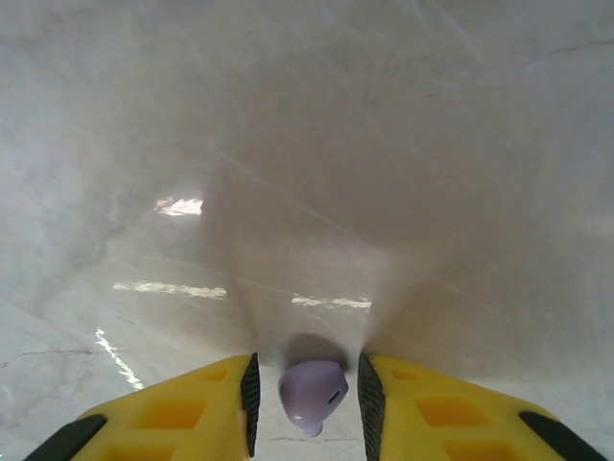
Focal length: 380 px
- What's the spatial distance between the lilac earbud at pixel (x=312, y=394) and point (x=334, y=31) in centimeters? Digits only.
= 7.3
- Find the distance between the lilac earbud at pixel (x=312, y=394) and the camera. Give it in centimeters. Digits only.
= 8.5
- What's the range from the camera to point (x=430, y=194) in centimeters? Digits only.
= 6.0
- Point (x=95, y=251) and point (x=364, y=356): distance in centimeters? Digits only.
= 6.3
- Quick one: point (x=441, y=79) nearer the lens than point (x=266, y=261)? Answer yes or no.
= Yes.
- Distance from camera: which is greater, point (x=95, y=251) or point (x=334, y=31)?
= point (x=95, y=251)
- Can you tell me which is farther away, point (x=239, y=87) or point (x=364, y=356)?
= point (x=364, y=356)
